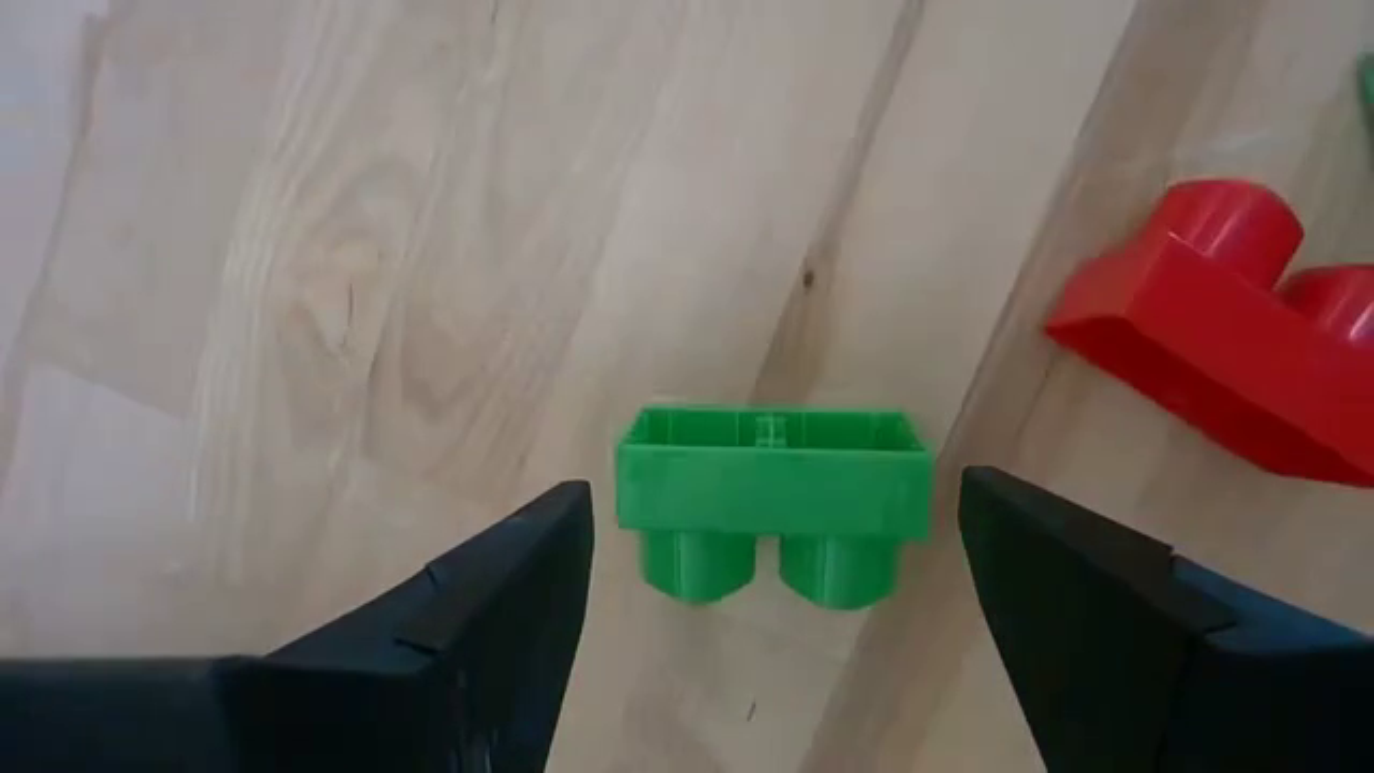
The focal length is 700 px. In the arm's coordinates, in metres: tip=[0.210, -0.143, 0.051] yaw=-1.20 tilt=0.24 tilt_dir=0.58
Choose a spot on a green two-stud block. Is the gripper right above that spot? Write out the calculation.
Green two-stud block: at (776, 477)
Where the gripper would land: (753, 487)
Offset right in the picture ≈ 0.004 m
Offset up in the picture ≈ 0.002 m
Picture right, in the arm's axes = (cos(yaw), sin(yaw)) = (cos(-1.20), sin(-1.20)) = (0.362, -0.932)
Picture up, in the arm's axes = (-sin(yaw), cos(yaw)) = (0.932, 0.362)
Move = offset right * picture right + offset up * picture up = 0.004 * (0.362, -0.932) + 0.002 * (0.932, 0.362) = (0.003, -0.003) m
Goal = tip + move = (0.210, -0.143) + (0.003, -0.003) = (0.213, -0.146) m
Length of the move = sqrt(0.003^2 + (-0.003)^2) = 0.004 m
Lined up (within 0.02 m)? 0.004 < 0.02, so yes
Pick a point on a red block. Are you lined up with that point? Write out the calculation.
Red block: at (1224, 323)
Where the gripper would land: (753, 487)
Offset right in the picture ≈ 0.083 m
Offset up in the picture ≈ 0.030 m
Picture right, in the arm's axes = (cos(yaw), sin(yaw)) = (cos(-1.20), sin(-1.20)) = (0.362, -0.932)
Picture up, in the arm's axes = (-sin(yaw), cos(yaw)) = (0.932, 0.362)
Move = offset right * picture right + offset up * picture up = 0.083 * (0.362, -0.932) + 0.030 * (0.932, 0.362) = (0.058, -0.066) m
Goal = tip + move = (0.210, -0.143) + (0.058, -0.066) = (0.268, -0.209) m
Length of the move = sqrt(0.058^2 + (-0.066)^2) = 0.088 m
Lined up (within 0.02 m)? 0.088 >= 0.02, so no
